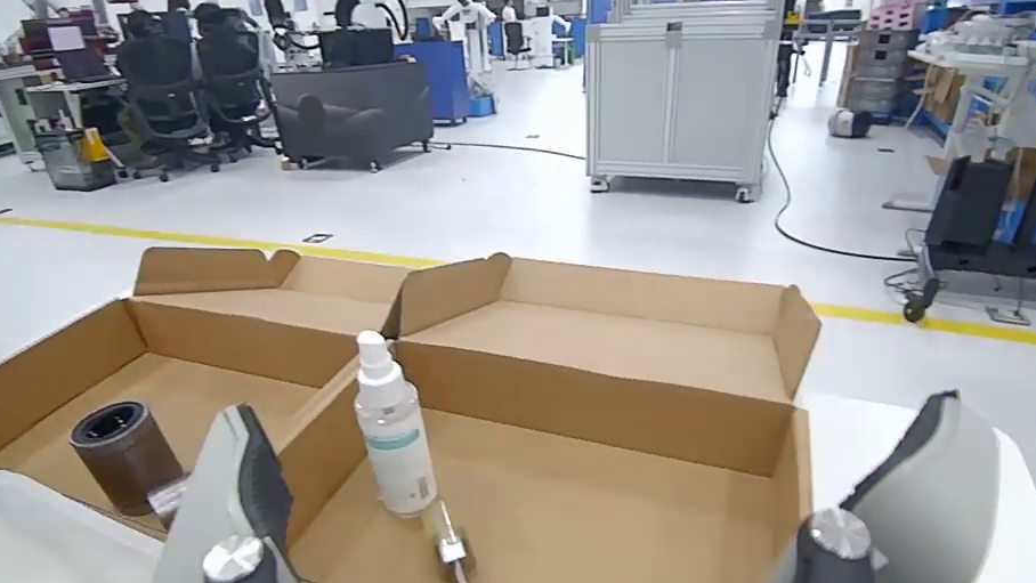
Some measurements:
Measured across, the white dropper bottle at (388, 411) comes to 1.5 inches.
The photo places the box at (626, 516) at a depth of 14.9 inches.
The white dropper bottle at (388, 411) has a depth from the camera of 13.2 inches.
